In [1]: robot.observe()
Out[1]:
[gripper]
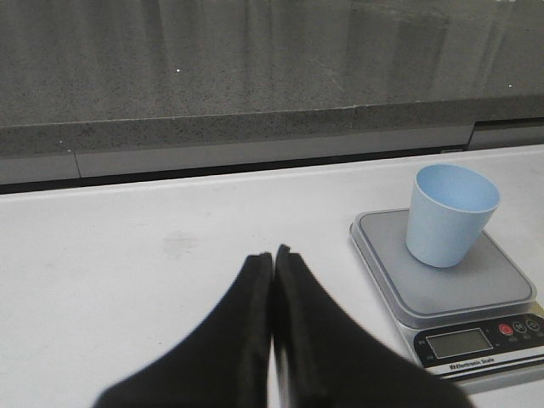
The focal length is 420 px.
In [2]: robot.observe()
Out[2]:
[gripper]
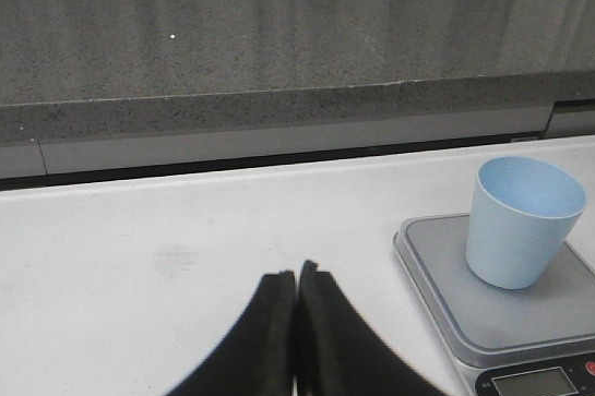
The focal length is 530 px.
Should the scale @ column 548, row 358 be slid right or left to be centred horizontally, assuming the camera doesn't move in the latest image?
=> Left
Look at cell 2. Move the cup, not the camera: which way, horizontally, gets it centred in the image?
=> Left
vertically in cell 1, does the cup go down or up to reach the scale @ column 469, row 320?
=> Down
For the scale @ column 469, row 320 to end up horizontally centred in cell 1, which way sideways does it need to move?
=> Left
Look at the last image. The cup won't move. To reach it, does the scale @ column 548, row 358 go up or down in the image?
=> Up
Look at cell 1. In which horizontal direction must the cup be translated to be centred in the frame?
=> Left
